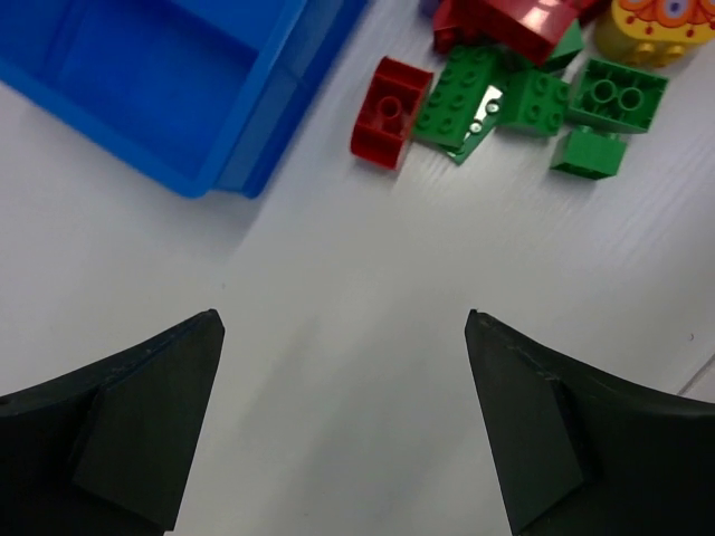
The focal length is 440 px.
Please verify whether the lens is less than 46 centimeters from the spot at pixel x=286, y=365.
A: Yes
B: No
A

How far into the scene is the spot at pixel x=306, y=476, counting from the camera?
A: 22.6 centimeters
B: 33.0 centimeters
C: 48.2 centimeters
B

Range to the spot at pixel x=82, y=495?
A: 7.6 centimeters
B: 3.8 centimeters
A

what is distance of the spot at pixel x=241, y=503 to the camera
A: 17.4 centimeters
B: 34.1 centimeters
B

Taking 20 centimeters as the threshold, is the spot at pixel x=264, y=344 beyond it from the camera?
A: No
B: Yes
B

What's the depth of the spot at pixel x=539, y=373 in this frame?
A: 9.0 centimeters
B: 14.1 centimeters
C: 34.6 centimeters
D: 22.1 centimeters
A

